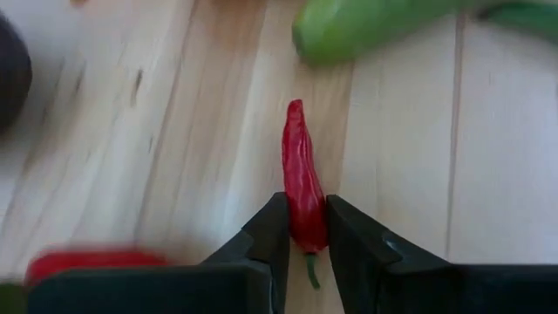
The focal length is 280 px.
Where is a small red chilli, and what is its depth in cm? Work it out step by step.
Location: (301, 184)
Edge pixels: (291, 101), (318, 288)
Apparent span = √((318 - 291)² + (288 - 101)²) = 189 px
Physical span ≈ 7.3 cm
Depth = focal length · physical span / apparent span = 280 · 7.3 / 189 = 10.8 cm
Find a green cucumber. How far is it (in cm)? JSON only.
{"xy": [366, 27], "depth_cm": 10.2}
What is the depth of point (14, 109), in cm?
10.4
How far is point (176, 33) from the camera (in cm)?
12.9
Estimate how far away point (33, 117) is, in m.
0.12
